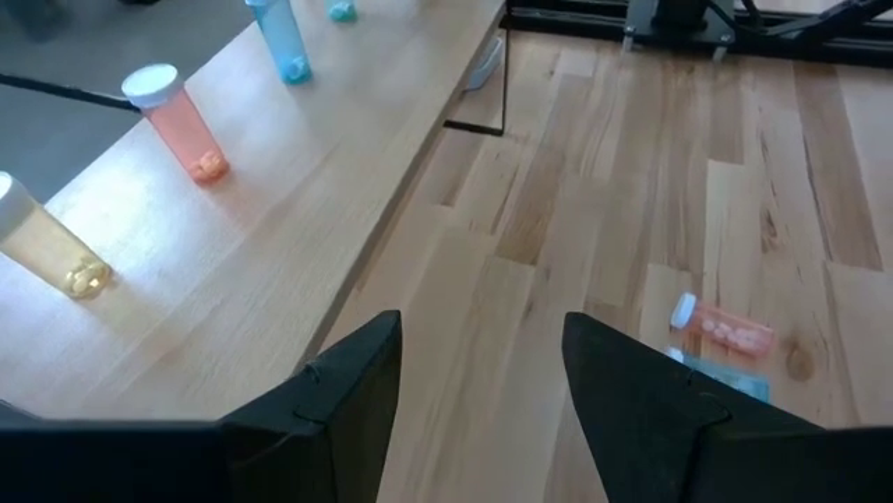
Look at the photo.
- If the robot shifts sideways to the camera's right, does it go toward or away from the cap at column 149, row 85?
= away from
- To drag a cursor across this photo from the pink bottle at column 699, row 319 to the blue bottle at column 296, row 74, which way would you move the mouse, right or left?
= left
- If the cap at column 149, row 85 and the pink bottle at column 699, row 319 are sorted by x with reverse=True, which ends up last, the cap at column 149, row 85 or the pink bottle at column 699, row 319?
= the cap
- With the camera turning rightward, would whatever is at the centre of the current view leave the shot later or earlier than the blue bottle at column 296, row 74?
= later
